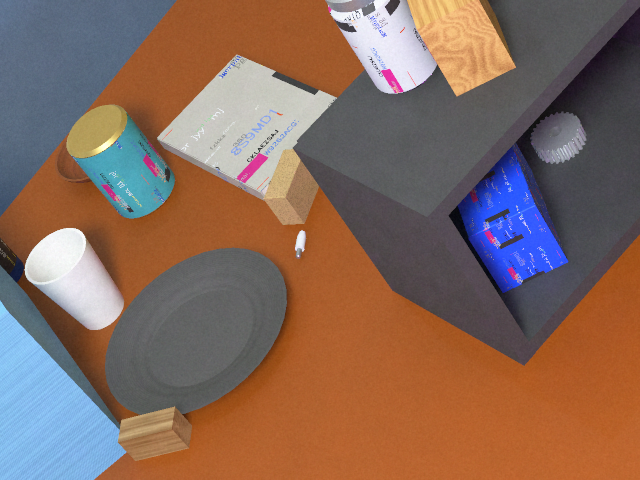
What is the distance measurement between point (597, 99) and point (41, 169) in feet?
2.29

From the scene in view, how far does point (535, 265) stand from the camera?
1615 millimetres

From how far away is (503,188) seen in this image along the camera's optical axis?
5.240ft

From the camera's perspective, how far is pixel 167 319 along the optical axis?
183.6 cm

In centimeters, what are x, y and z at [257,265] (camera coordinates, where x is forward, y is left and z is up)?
(180.9, 6.2, -2.5)

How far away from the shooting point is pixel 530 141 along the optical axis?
1740 mm

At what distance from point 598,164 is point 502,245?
0.15 meters

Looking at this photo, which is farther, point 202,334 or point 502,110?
point 202,334

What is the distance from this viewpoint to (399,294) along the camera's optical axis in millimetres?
1713

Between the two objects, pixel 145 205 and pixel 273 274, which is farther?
pixel 145 205

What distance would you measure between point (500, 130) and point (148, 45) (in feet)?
2.58

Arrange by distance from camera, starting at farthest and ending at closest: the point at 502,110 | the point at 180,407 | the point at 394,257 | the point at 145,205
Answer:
1. the point at 145,205
2. the point at 180,407
3. the point at 394,257
4. the point at 502,110

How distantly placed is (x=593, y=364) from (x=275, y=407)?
1.024ft

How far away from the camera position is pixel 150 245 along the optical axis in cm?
192.9

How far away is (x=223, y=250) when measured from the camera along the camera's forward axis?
1843mm

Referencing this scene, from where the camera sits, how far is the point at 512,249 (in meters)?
1.60

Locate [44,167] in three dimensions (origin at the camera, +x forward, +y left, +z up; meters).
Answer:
(2.108, 0.318, 0.084)

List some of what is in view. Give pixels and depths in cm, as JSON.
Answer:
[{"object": "plate", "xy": [196, 331], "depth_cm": 180.4}, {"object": "box", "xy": [511, 223], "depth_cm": 157.6}]
